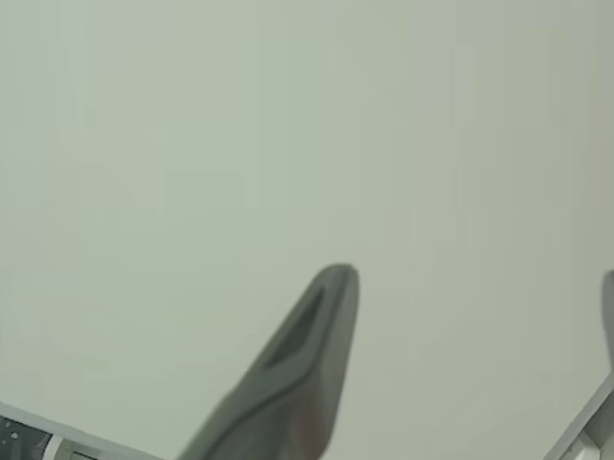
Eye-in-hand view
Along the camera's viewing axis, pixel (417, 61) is 0.689 m out.
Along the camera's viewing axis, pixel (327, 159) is 0.759 m out.
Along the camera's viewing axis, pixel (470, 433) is 0.902 m out.
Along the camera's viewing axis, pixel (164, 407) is 0.970 m out.
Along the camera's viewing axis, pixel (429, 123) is 0.715 m out.
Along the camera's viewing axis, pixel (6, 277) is 0.911 m out.
